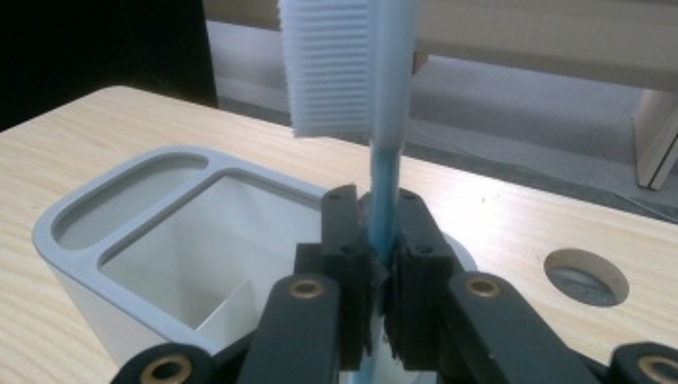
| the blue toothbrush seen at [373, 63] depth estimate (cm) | 6.9 |
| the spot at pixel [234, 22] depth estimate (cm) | 168.8 |
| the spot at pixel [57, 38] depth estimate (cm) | 108.4 |
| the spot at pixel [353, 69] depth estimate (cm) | 7.2 |
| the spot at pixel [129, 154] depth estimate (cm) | 39.8 |
